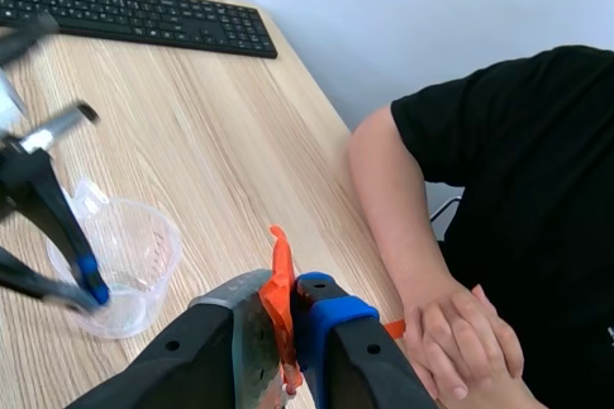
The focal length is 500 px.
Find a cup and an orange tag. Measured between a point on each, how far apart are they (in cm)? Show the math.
Cup: at (134, 241), depth ≈ 42.2 cm
Orange tag: at (275, 294), depth ≈ 11.5 cm
Gap across the image ≈ 16.1 cm
Depth gap = 42.2 − 11.5 = 30.7 cm
Total distance = √(gap across the image² + depth gap²) = √(16.1² + 30.7²) = 34.7 cm
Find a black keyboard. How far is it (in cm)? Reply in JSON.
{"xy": [90, 9], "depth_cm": 64.8}
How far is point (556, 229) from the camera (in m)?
0.55
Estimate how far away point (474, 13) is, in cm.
79.5
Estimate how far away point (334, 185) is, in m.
0.65
